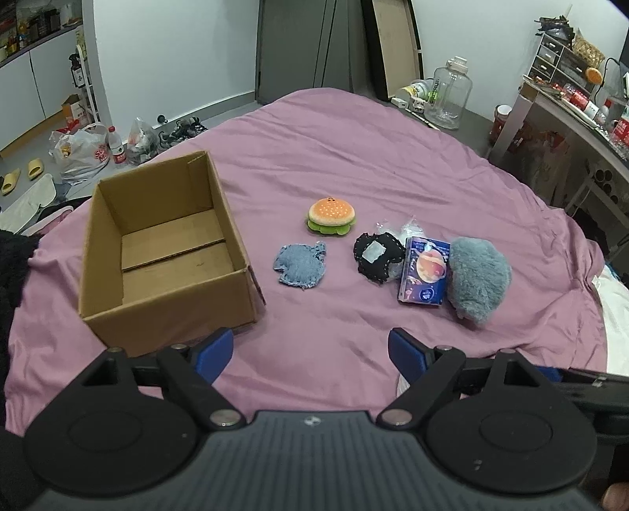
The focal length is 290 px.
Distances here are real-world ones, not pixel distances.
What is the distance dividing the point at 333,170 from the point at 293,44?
4.041ft

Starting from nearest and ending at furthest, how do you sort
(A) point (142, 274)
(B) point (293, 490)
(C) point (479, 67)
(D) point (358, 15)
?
(B) point (293, 490), (A) point (142, 274), (D) point (358, 15), (C) point (479, 67)

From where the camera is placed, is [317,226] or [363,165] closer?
[317,226]

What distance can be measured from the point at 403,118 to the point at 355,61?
0.28m

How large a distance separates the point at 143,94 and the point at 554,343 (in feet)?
5.29

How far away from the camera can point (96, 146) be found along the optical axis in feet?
3.30

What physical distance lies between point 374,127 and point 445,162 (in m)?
0.17

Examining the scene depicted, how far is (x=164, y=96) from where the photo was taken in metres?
1.13

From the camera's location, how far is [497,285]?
25.8 cm

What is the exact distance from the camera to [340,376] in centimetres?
26.0

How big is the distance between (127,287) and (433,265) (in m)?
0.35

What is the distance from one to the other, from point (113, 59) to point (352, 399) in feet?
4.66

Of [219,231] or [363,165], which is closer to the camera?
[219,231]

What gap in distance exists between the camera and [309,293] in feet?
1.02

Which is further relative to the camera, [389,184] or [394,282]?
[389,184]

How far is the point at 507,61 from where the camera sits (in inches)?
26.54

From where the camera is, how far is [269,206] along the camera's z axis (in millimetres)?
396

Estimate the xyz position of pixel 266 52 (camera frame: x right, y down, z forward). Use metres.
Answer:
(-0.255, -1.189, 1.330)

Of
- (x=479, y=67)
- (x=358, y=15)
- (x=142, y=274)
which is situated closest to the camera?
(x=142, y=274)

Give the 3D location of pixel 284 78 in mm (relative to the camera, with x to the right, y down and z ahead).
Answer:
(-151, -1018, 1383)

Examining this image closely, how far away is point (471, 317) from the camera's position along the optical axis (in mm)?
272

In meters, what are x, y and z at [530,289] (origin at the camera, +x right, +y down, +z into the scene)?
(0.329, 0.039, 0.350)

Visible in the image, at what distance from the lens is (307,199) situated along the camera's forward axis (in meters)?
0.40
